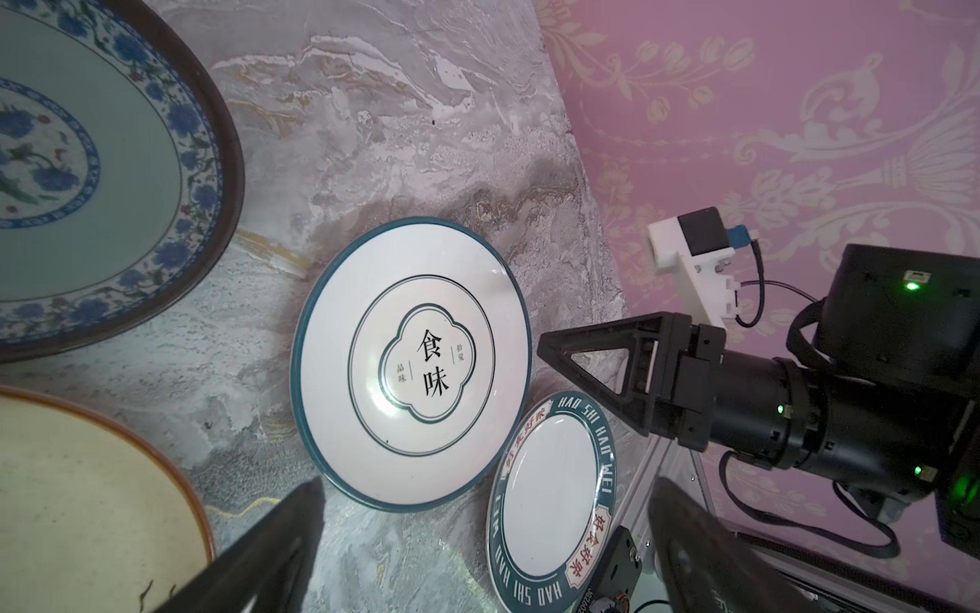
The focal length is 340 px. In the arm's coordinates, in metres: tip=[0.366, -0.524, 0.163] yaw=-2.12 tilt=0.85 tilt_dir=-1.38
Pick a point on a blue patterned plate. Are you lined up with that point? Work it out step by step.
Blue patterned plate: at (80, 159)
Where the gripper would land if lowered straight down: (329, 410)
Error right in the picture ≈ -0.100 m
Error up in the picture ≈ 0.110 m
Picture right, in the arm's axes = (cos(yaw), sin(yaw)) = (cos(-2.12), sin(-2.12)) = (-0.522, -0.853)
Picture up, in the arm's axes = (-sin(yaw), cos(yaw)) = (0.853, -0.522)
Move = error right · picture right + error up · picture up = -0.100 · (-0.522, -0.853) + 0.110 · (0.853, -0.522) = (0.146, 0.028) m
Goal = tip + move = (0.366, -0.524) + (0.146, 0.028) = (0.512, -0.496) m
Distance to move = √(0.146² + 0.028²) = 0.149 m
Lined up (within 0.02 m)? 0.149 ≥ 0.02, so no
